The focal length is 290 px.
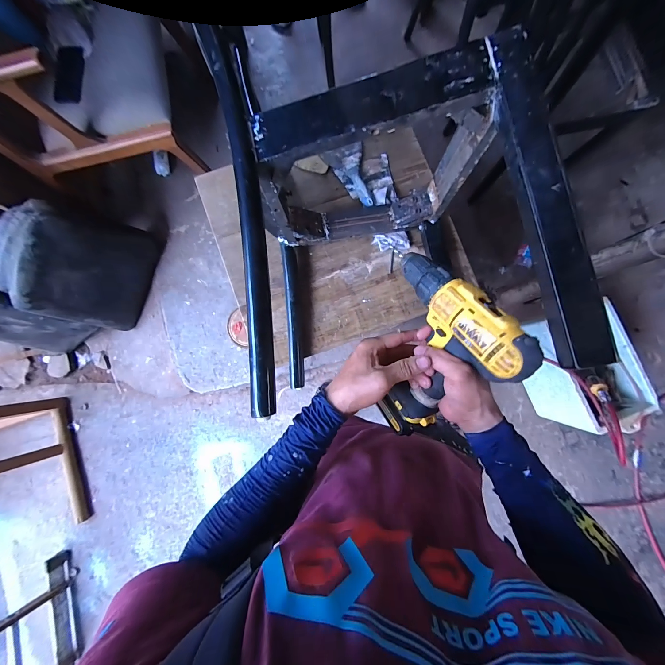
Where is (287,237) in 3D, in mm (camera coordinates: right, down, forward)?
(-103, -217, 664)

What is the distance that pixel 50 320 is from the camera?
108.9cm

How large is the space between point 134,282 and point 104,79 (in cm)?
65.8

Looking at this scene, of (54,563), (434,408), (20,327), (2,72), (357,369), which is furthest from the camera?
(54,563)

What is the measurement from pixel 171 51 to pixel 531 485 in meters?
1.491

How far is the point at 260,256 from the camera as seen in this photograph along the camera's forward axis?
0.386 metres

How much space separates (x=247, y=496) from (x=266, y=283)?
0.850 feet

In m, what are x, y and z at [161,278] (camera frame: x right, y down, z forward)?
(-0.735, -0.234, 1.250)

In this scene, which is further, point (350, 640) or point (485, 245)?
point (485, 245)

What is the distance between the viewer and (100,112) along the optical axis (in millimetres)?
888

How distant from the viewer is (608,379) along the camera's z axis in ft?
3.349

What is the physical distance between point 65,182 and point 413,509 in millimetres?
1398

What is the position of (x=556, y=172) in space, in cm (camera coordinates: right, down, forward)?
(26.7, -19.2, 34.7)

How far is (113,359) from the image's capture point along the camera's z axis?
4.383 ft

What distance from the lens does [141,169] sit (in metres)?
1.207

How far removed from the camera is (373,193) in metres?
0.752

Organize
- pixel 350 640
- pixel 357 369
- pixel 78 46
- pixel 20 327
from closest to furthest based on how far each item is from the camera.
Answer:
pixel 350 640 < pixel 357 369 < pixel 78 46 < pixel 20 327

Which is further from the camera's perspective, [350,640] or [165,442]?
[165,442]

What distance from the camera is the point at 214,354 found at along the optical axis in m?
1.236

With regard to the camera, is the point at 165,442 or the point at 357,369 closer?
the point at 357,369

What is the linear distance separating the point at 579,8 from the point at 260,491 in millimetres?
1110

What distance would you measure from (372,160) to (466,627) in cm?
88.4

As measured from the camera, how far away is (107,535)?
134.7cm
